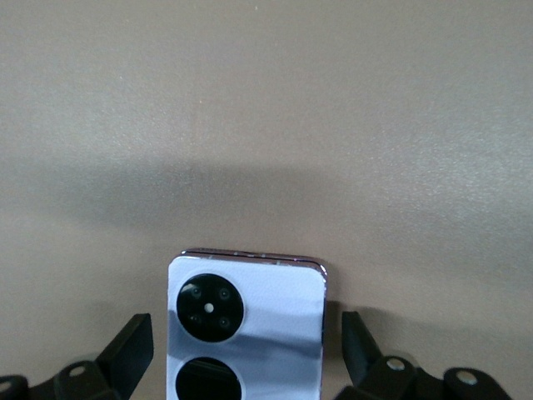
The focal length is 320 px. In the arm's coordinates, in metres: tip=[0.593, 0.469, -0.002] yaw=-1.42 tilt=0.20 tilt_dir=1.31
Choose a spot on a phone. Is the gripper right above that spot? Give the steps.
Phone: pixel (246, 310)
Where the gripper would land: (247, 318)
Gap right in the image ≈ 0.005 m
Gap up in the image ≈ 0.012 m
Image right, in the arm's axes = (cos(yaw), sin(yaw)) = (cos(-1.42), sin(-1.42)) = (0.150, -0.989)
Image up, in the arm's axes = (-sin(yaw), cos(yaw)) = (0.989, 0.150)
Move = gap right · image right + gap up · image up = 0.005 · (0.150, -0.989) + 0.012 · (0.989, 0.150) = (0.013, -0.003) m
Target = tip + move = (0.593, 0.469) + (0.013, -0.003) = (0.606, 0.466) m
Distance to move = √(0.013² + (-0.003)²) = 0.013 m
Lined up (within 0.02 m)? 0.013 < 0.02, so yes
